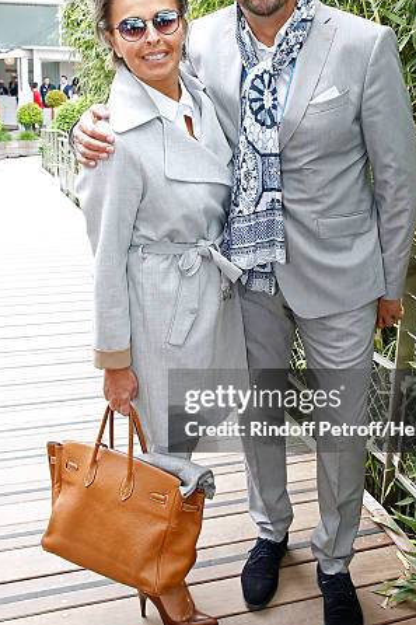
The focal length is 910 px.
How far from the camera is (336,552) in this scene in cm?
209

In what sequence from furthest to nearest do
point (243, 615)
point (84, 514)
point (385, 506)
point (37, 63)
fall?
point (37, 63) → point (385, 506) → point (243, 615) → point (84, 514)

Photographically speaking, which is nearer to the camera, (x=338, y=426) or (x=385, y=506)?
(x=338, y=426)

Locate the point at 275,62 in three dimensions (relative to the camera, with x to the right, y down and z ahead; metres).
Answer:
(0.14, -0.51, 1.83)

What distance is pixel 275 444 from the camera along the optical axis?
219 centimetres

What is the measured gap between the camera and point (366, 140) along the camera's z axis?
1.81 metres

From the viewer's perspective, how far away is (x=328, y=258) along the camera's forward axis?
190 cm

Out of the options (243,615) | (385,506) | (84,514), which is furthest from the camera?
(385,506)

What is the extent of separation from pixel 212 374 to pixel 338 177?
19.3 inches

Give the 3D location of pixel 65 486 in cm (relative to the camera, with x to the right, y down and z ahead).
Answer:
(-28, 34, 182)

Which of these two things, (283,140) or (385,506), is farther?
(385,506)

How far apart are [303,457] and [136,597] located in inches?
34.9

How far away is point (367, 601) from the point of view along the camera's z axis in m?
2.15

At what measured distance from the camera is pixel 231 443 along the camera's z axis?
2.94 meters

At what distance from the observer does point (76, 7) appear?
26.2 feet

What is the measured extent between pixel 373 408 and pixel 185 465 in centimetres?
121

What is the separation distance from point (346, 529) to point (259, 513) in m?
0.27

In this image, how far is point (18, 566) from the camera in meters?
2.34

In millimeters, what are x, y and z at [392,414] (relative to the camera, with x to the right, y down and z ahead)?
(502, 275, 2484)

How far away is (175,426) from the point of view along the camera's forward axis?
197 cm

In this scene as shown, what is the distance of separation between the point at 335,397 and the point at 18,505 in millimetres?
1135

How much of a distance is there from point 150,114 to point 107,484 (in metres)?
0.72
